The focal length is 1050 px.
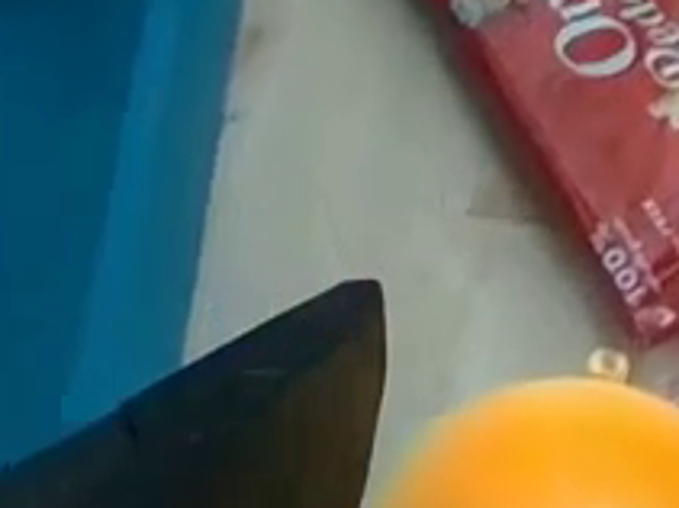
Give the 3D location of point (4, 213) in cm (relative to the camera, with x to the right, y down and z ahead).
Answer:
(-6.3, -0.9, 22.5)

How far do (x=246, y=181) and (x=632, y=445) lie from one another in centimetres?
9.6

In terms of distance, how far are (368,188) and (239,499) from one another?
145mm

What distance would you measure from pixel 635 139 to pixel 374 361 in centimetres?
11.1

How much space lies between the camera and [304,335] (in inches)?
3.69

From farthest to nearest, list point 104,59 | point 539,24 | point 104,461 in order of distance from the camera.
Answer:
point 104,59, point 539,24, point 104,461

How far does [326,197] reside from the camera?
21.9 centimetres

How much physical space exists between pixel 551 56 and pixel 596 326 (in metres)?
0.055

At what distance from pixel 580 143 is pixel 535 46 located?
0.023 m

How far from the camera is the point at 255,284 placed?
0.705ft

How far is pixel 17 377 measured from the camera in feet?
0.704

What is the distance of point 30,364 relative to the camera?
0.215 metres

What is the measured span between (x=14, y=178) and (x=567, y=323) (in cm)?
11.4

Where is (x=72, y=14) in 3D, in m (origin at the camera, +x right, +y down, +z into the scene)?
(-0.056, -0.052, 0.239)

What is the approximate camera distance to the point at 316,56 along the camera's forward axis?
230mm

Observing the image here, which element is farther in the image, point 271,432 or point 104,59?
point 104,59

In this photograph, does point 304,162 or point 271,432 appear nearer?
point 271,432

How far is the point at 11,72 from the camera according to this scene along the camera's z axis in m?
0.236

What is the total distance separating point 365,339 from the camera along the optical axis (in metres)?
0.102

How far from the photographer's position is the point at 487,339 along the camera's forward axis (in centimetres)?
20.6

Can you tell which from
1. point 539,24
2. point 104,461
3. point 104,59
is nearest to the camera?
point 104,461

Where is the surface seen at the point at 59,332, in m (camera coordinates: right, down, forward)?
(-0.051, 0.014, 0.217)
